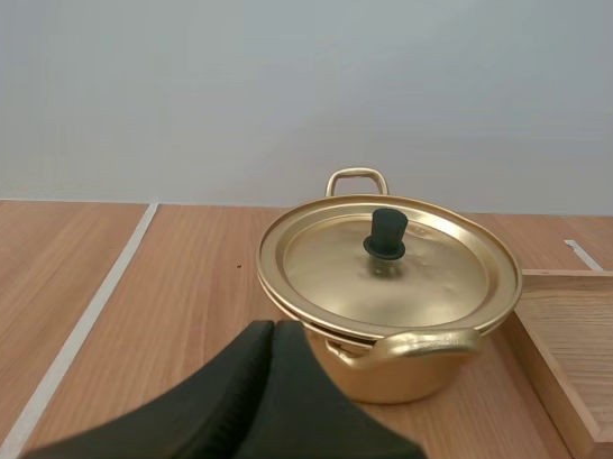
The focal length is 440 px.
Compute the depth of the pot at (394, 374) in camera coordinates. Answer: 23.8 centimeters.
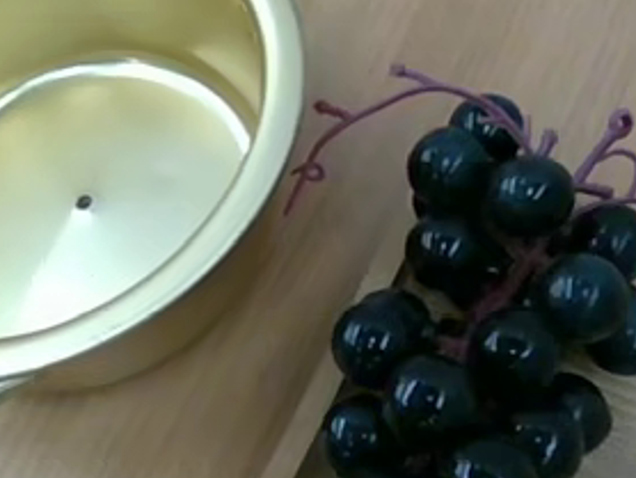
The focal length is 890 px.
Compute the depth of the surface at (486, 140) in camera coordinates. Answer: 23.4 centimeters.
